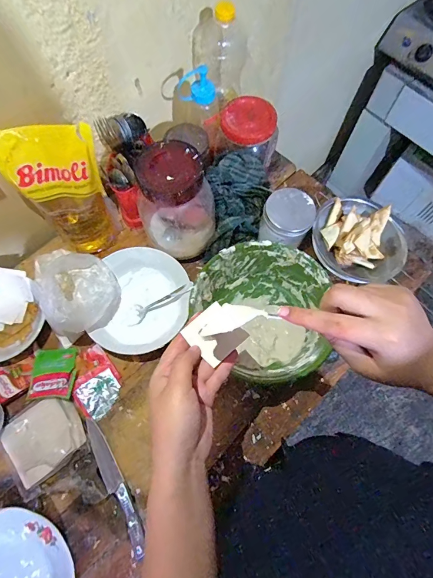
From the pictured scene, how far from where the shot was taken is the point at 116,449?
1.735 feet

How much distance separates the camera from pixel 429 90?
108.5cm

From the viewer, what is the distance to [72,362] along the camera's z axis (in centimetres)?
59.0

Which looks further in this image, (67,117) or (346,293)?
(67,117)

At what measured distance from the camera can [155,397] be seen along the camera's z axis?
31.1cm

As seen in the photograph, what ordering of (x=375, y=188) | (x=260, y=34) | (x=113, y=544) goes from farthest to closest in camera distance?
(x=375, y=188)
(x=260, y=34)
(x=113, y=544)

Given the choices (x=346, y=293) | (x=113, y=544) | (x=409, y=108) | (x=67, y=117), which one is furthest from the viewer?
(x=409, y=108)

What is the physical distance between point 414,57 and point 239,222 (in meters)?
0.961

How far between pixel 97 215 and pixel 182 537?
498 mm

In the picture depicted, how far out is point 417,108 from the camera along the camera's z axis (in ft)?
3.727

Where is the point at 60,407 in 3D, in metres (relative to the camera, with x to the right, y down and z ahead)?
(-0.255, 0.193, 0.553)

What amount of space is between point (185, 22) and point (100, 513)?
0.812 m

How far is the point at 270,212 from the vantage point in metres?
0.592

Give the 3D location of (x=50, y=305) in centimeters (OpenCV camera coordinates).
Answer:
(-23.8, 2.3, 48.6)

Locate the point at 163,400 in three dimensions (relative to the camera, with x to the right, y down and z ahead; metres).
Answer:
(-0.048, 0.101, 0.306)

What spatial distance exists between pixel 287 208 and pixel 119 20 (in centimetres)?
38.6

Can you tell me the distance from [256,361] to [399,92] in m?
1.120

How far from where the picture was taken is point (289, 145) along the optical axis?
5.298ft

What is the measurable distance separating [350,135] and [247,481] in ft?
4.560

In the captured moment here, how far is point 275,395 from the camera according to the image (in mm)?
575

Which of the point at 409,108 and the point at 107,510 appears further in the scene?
the point at 409,108

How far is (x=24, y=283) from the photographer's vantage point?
0.602 metres

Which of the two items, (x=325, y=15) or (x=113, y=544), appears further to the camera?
(x=325, y=15)
